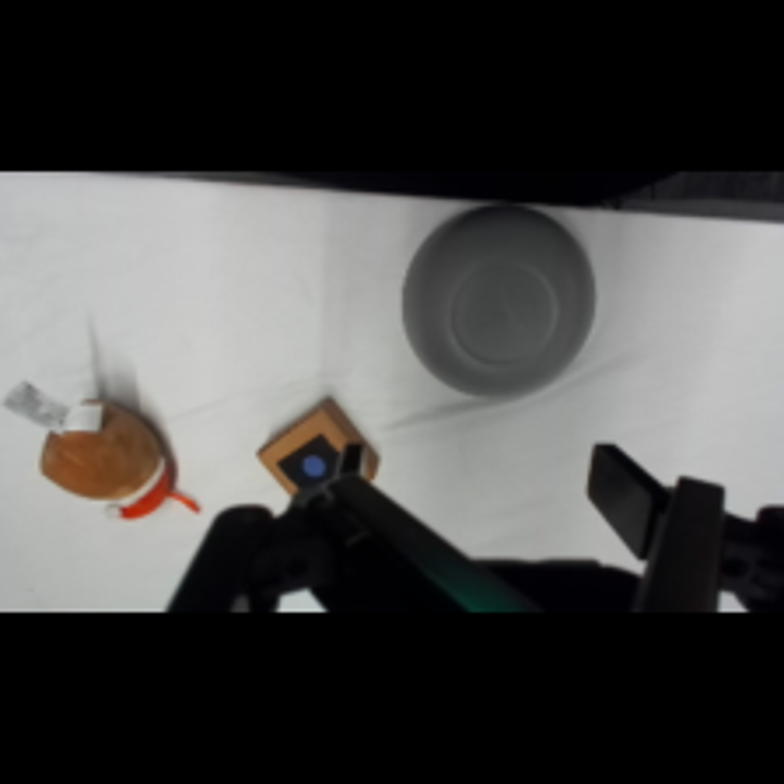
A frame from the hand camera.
Prompt: What does the grey bowl located at [498, 299] measure across?
Response: 6.0 inches

Prompt: Tell me the distance from the camera to the grey bowl located at [498, 299].
Response: 13.3 inches

Prompt: How much distance separates the camera from the brown block located at [327, 421]?
Response: 16.0 inches

